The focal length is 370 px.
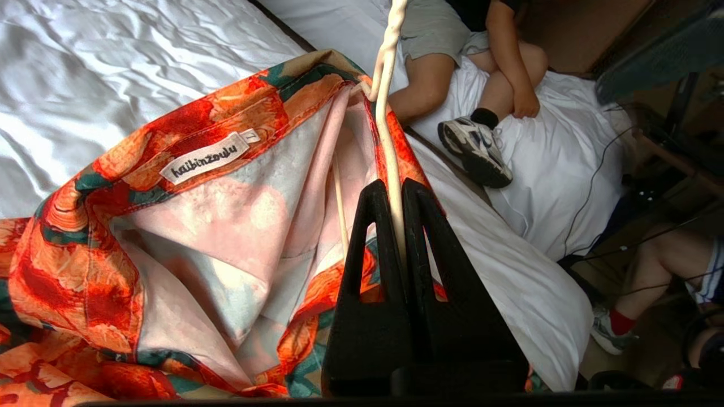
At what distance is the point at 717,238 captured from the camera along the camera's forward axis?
1.150m

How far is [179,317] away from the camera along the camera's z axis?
0.844ft

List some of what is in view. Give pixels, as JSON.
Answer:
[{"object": "shirt", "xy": [227, 226]}, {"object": "hanger", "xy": [386, 85]}]

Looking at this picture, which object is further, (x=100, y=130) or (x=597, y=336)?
(x=597, y=336)

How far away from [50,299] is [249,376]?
0.148 meters

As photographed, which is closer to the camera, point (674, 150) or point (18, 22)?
point (18, 22)

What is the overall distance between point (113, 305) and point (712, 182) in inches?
43.75

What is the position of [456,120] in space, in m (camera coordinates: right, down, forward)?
(0.296, -0.273, 1.133)

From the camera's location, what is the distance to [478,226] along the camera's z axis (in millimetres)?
591

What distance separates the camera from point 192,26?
65.7cm

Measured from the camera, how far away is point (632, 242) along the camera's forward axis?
1166 mm

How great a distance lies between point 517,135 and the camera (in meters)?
1.145

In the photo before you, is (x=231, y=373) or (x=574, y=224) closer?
(x=231, y=373)

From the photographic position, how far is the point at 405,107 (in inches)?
47.70

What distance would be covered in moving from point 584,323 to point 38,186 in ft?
2.328

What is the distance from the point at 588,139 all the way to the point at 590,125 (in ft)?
0.313

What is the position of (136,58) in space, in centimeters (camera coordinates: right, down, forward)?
(-32.9, -22.0, 53.5)

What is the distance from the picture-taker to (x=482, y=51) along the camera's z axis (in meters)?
1.315
